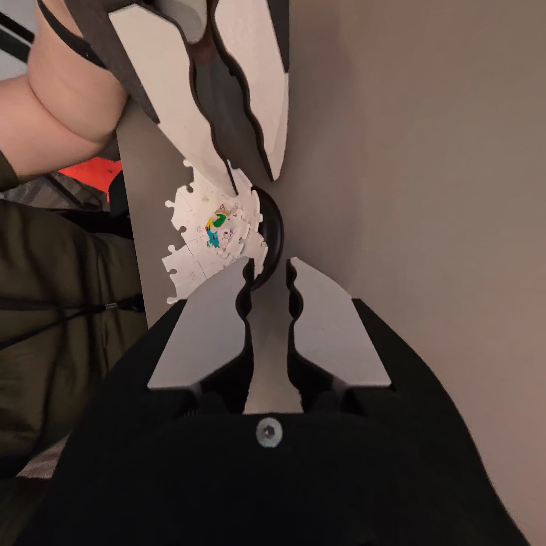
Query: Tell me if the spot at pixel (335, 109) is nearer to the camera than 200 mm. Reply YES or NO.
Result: YES
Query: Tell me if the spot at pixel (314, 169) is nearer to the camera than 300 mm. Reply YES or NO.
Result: YES
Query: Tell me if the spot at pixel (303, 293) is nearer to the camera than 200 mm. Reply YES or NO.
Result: YES
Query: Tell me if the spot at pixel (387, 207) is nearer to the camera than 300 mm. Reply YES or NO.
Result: YES
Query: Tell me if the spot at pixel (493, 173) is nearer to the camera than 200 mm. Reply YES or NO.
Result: YES
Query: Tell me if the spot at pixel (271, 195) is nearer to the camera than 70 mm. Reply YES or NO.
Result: NO
